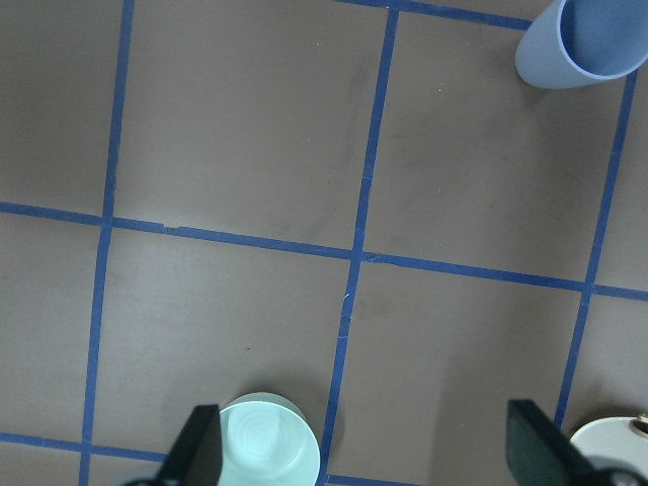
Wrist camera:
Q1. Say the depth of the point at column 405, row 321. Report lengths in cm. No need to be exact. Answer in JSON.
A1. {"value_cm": 47}

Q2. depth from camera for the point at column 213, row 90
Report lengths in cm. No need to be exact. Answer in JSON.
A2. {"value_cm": 44}

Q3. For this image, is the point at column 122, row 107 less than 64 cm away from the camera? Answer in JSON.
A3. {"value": true}

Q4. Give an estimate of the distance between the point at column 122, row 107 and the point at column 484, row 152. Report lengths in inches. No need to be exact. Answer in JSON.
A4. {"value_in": 14}

